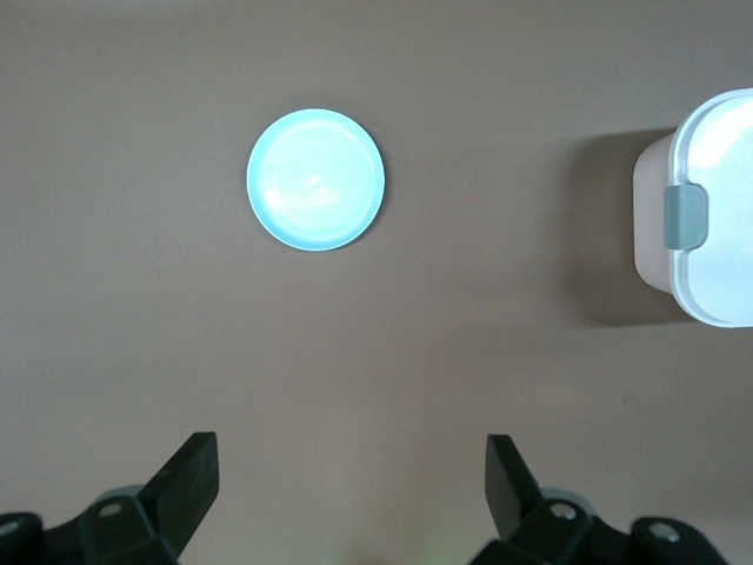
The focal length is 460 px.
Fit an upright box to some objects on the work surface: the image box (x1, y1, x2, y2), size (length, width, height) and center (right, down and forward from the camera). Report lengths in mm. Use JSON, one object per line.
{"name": "light blue plate", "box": [247, 109, 385, 251], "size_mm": [180, 178, 15], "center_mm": [-82, -136, 617]}

